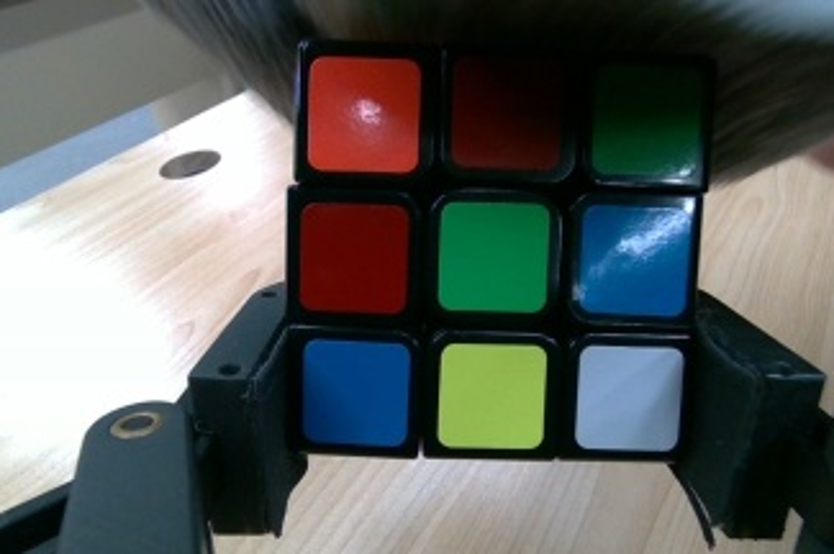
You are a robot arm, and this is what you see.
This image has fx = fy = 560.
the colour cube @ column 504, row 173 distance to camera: 3 inches
